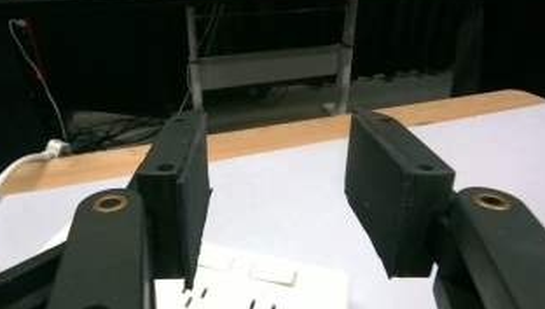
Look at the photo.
### The point at x=236, y=138 from the point at x=407, y=56, distance?
A. 4.49 meters
B. 2.56 meters
B

### How far away does the point at x=35, y=81 sit from the point where this was shot?
A. 1.62 meters
B. 5.83 meters
C. 11.06 meters
D. 3.07 meters
A

### Please report the distance between the lens and the point at x=512, y=28.
A. 3.07 meters
B. 1.37 meters
C. 2.05 meters
D. 0.92 meters
B

### Do you think the point at x=250, y=297 or the point at x=236, y=138 is closer to the camera?
A. the point at x=236, y=138
B. the point at x=250, y=297
B

### Estimate depth: the point at x=439, y=25.
A. 5.81 meters
B. 26.91 meters
C. 2.70 meters
D. 12.51 meters
C

### Find the distance between the point at x=407, y=56 and the camera.
A. 5.61 meters
B. 3.92 meters
C. 2.74 meters
C

### The point at x=35, y=81 from the point at x=512, y=28, distance?
A. 1.92 meters
B. 0.55 meters
C. 1.02 meters
D. 0.29 meters
A

### is the point at x=324, y=299 further away than 0.57 meters from cam
A. Yes
B. No
B

